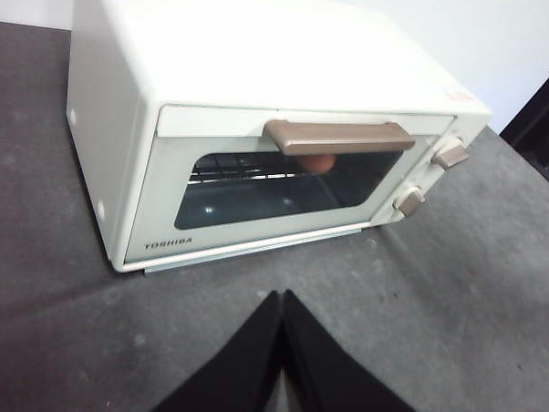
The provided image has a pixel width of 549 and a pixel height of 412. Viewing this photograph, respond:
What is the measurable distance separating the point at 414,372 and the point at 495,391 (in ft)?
0.34

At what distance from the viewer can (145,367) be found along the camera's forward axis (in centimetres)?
33.3

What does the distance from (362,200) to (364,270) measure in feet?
0.31

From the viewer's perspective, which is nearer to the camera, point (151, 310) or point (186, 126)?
point (186, 126)

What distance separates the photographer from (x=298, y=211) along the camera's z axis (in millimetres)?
420

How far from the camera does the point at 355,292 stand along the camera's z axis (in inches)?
18.45

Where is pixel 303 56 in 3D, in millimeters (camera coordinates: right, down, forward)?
(24, -124, 340)

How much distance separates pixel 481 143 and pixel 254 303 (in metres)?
0.74

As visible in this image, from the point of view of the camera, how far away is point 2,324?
31.6 cm

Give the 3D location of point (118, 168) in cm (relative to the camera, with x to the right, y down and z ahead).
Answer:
(-11.1, -2.7, 29.8)

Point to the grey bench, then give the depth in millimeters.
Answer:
[475,257], 604 millimeters

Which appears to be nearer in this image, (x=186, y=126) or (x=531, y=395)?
(x=186, y=126)

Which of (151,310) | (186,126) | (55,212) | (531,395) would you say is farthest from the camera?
(531,395)

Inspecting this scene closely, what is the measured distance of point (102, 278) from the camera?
0.37m

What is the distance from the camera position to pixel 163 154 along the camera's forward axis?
0.884 feet

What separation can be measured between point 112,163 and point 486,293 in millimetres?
496

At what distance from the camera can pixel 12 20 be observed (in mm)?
577

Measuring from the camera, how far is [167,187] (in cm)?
29.7
